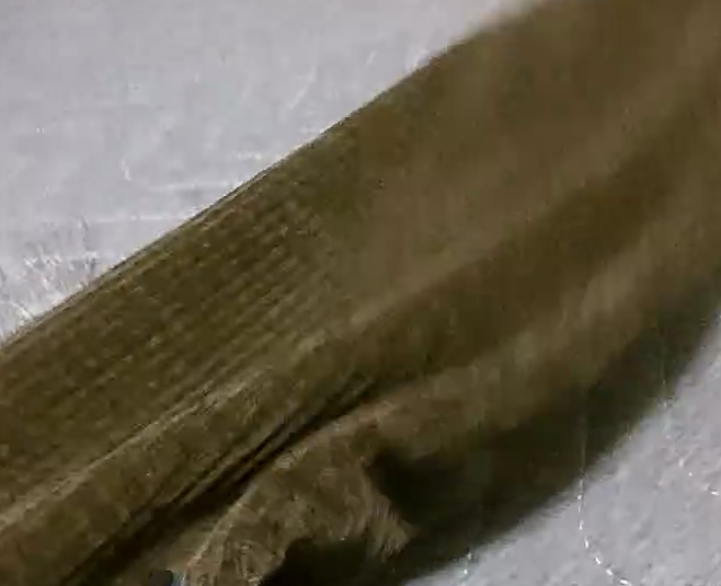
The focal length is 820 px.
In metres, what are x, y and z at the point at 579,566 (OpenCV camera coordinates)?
(0.065, 0.076, 0.222)

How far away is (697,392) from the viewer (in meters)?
0.287

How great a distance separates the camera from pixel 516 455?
0.257 metres

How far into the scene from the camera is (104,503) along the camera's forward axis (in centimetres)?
16.7

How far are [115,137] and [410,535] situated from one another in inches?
12.89

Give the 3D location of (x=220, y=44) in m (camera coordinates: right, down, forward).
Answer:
(-0.101, -0.192, 0.605)

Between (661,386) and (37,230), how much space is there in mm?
283

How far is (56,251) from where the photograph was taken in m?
0.354

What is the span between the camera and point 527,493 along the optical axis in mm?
244

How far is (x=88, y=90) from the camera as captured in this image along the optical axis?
20.76 inches

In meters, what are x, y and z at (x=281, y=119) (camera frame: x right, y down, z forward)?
(-0.045, -0.102, 0.477)

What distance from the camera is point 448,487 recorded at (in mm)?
221

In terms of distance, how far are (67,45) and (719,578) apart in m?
0.600

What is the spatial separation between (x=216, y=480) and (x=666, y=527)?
5.64 inches

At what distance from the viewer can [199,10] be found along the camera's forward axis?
691 mm

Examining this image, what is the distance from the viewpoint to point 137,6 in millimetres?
713
